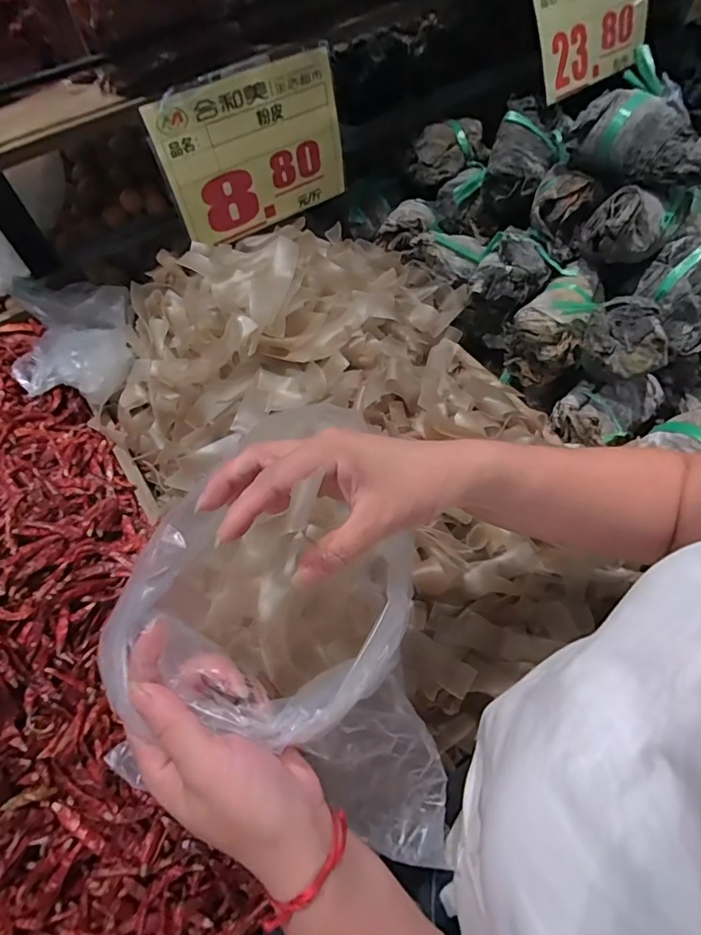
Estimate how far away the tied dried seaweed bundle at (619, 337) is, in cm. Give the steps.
Endpoints: (580, 344), (668, 344)
Actual size ~ 8.7 cm
Size in the image = 668 - 580 = 88 px
Focal length ~ 510 px
Distance = focal length * actual size / size in the image = 510 * 8.7 / 88 = 50.4 cm
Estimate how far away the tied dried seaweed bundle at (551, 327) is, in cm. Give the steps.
Endpoints: (575, 266), (523, 388)
Actual size ~ 15.0 cm
Size in the image = sqrt((575 - 523)**2 + (388 - 266)**2) = 133 px
Distance = focal length * actual size / size in the image = 510 * 15.0 / 133 = 57.5 cm
